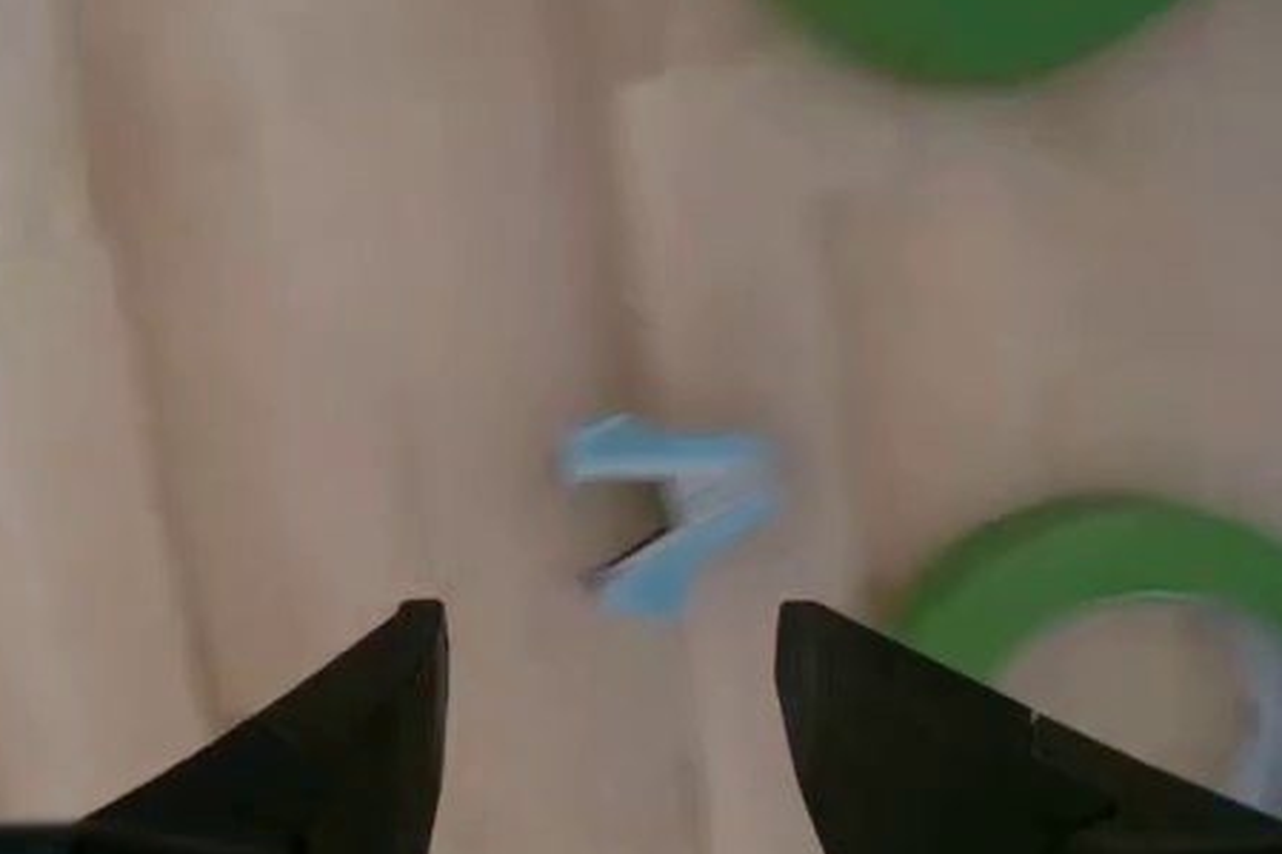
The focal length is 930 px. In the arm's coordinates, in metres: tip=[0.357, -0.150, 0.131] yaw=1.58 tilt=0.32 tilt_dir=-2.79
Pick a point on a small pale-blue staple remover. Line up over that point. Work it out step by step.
Small pale-blue staple remover: at (726, 504)
Spot straight below the gripper: (631, 541)
Offset right in the picture ≈ 0.023 m
Offset up in the picture ≈ 0.010 m
Picture right, in the arm's axes = (cos(yaw), sin(yaw)) = (cos(1.58), sin(1.58)) = (-0.009, 1.000)
Picture up, in the arm's axes = (-sin(yaw), cos(yaw)) = (-1.000, -0.009)
Move = offset right × picture right + offset up × picture up = 0.023 × (-0.009, 1.000) + 0.010 × (-1.000, -0.009) = (-0.010, 0.023) m
Target = tip + move = (0.357, -0.150) + (-0.010, 0.023) = (0.347, -0.127) m
Distance to move = √((-0.010)² + 0.023²) = 0.025 m
Lined up already (within 0.02 m)? 0.025 ≥ 0.02, so no
